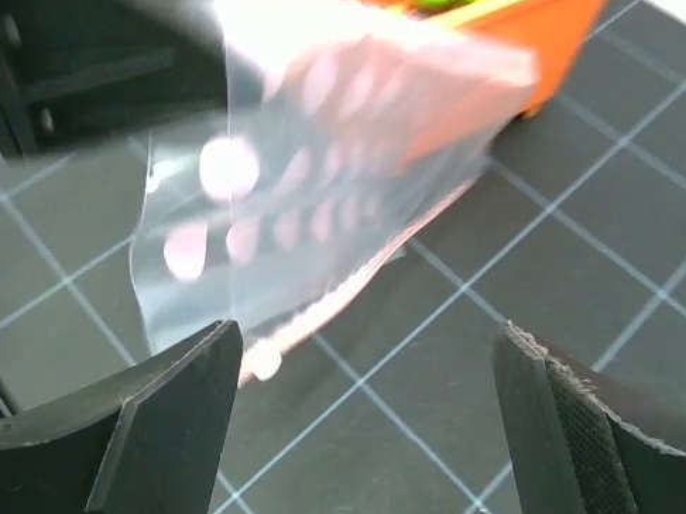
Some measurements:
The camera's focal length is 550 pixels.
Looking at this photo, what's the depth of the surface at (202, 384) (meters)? Around 0.119 m.
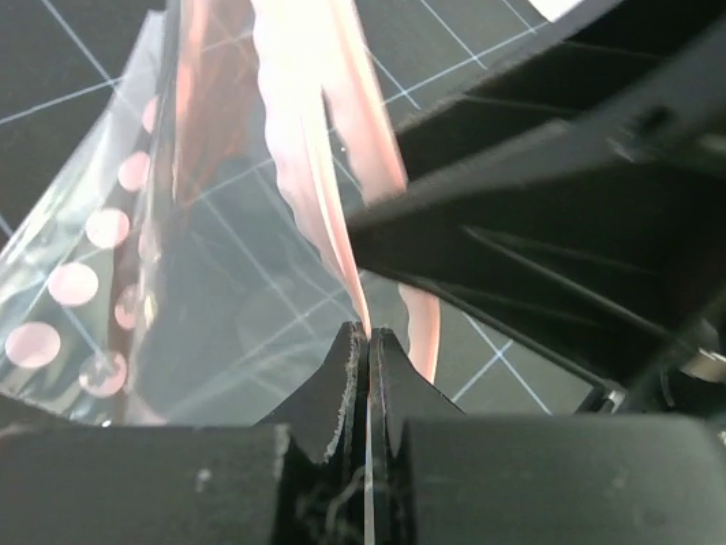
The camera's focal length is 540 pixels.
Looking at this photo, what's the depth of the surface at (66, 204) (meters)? Around 0.345 m.
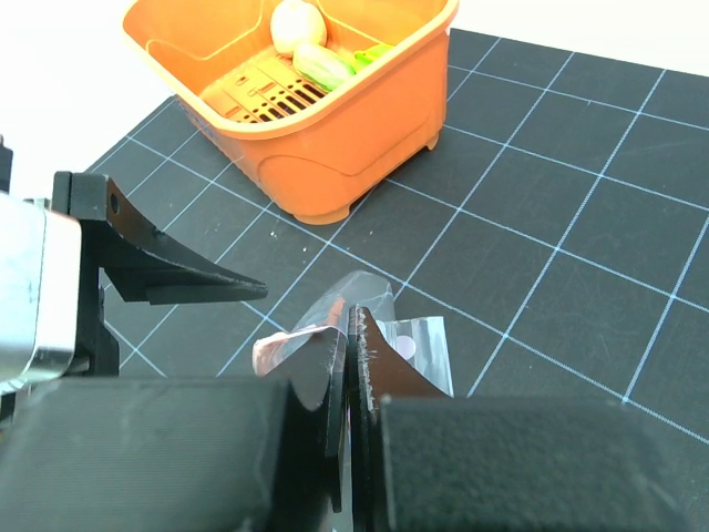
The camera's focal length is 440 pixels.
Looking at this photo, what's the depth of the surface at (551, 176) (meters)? Around 0.476 m.
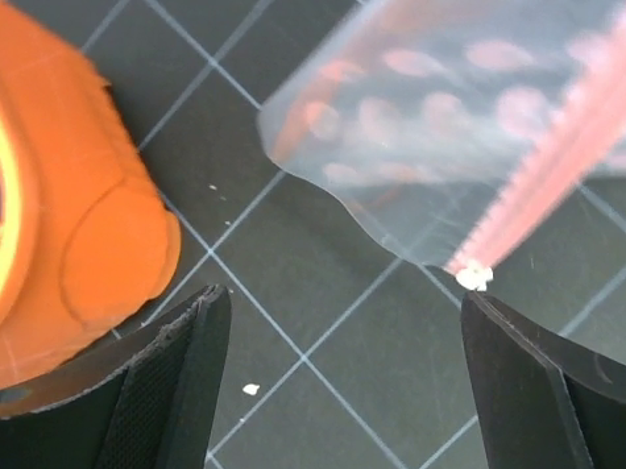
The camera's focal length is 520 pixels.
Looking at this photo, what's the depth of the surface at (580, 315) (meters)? Around 0.311 m.
